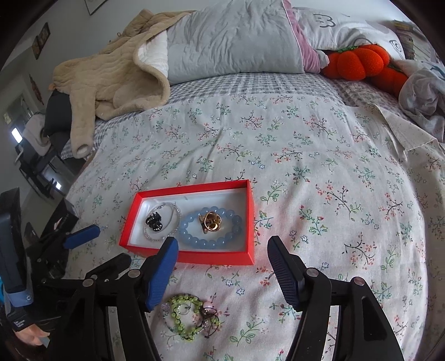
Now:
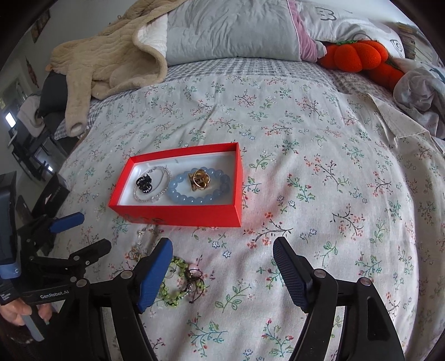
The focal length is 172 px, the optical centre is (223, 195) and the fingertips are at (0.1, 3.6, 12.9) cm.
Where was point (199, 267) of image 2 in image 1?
[213, 305]
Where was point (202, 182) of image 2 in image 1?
[213, 223]
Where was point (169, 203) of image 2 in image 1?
[181, 244]
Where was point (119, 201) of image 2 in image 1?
[129, 239]
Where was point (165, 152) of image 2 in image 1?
[173, 188]
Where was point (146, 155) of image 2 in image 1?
[155, 190]
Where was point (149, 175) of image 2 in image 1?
[159, 213]
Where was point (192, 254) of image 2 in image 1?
[206, 292]
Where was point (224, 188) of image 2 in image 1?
[236, 230]
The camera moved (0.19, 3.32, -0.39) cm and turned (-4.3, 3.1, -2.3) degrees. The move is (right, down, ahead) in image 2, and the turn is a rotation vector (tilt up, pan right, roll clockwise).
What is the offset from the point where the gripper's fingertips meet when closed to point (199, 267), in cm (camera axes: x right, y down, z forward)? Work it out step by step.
In image 1: (213, 305)
Lens distortion: too large to triangulate
Depth by eye ≈ 19.4 cm
Right of the camera ≈ -2.9 cm
Down from the camera ≈ 8.8 cm
From the fingertips = (right, down, depth) − fingertips = (-2.9, 8.8, 19.4) − (0.1, 3.6, 12.9) = (-3.0, 5.2, 6.5) cm
If I closed now, would that point be between the fingertips? no
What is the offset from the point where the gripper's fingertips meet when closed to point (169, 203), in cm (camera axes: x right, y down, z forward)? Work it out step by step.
In image 1: (181, 244)
Lens distortion: too large to triangulate
Depth by eye ≈ 20.8 cm
Right of the camera ≈ -6.7 cm
Down from the camera ≈ 1.0 cm
From the fingertips = (right, down, depth) − fingertips = (-6.7, 1.0, 20.8) − (0.1, 3.6, 12.9) = (-6.8, -2.6, 7.9) cm
If I closed now, would that point be between the fingertips? no
